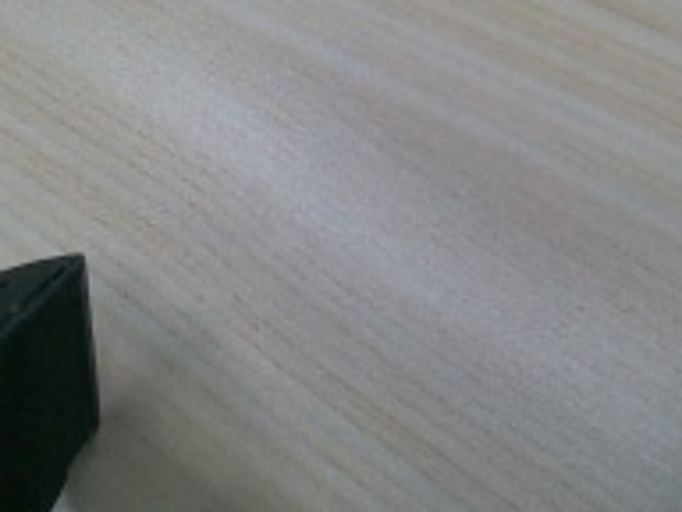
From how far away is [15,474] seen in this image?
70 mm

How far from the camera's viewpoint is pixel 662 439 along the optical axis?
96mm

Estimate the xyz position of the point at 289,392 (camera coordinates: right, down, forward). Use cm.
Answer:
(-0.6, 1.8, 10.1)

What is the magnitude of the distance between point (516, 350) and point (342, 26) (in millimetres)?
60

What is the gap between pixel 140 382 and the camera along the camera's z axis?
0.337 feet

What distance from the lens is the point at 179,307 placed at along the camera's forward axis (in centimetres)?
10.7

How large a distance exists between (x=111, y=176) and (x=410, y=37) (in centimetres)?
5.2

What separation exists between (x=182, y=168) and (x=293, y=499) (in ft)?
0.17

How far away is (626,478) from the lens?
0.09 meters

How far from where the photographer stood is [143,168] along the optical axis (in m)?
0.12

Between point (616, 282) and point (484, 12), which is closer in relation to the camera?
point (616, 282)

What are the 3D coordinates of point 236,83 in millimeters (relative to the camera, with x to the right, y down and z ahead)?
(-16, -27, 122)

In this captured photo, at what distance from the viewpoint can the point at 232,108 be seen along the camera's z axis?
12.0 cm

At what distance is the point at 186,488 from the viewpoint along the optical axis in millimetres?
97

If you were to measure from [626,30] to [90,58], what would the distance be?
8.8 centimetres

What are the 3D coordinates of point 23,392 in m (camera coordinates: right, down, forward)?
(-0.028, 0.012, 0.071)

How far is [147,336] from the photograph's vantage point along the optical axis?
105 mm

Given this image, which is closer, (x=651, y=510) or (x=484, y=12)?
(x=651, y=510)

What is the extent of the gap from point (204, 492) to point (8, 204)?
0.05 metres

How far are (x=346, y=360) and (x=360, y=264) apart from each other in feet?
0.05

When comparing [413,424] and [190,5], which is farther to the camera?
[190,5]
